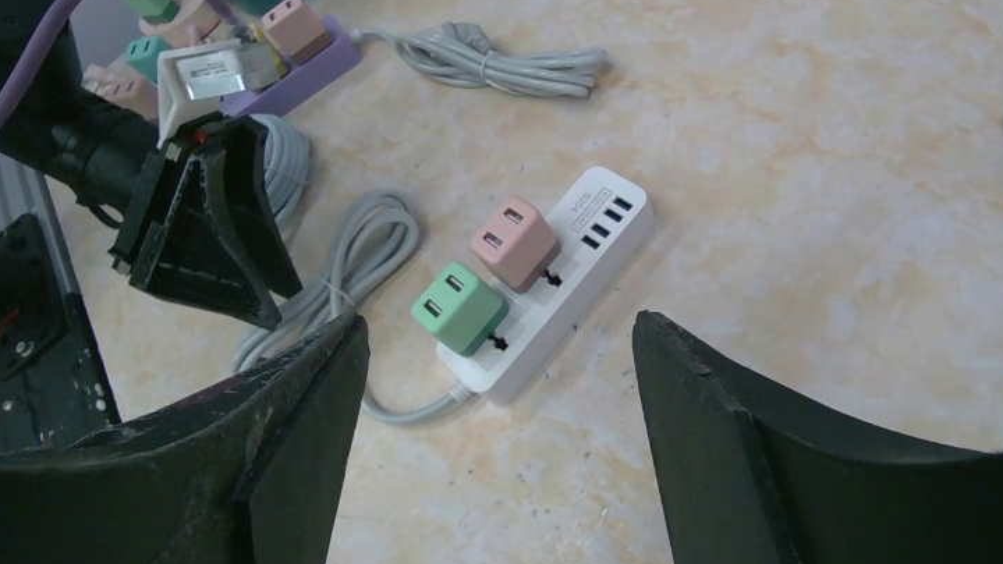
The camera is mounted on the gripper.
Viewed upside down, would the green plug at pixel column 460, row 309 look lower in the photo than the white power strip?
No.
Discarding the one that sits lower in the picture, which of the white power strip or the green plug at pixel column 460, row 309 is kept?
The white power strip.
